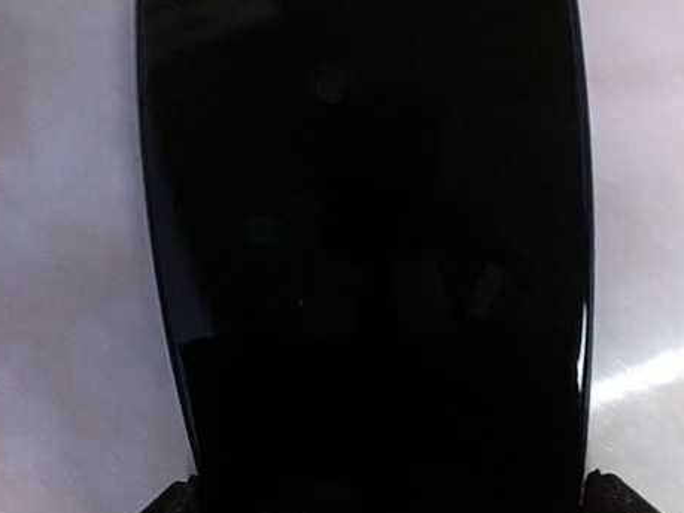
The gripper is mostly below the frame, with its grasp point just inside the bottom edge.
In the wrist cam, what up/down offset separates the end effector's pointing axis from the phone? 5.0 cm up
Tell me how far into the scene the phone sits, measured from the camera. about 8.5 cm
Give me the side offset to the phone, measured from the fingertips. 0.4 cm left
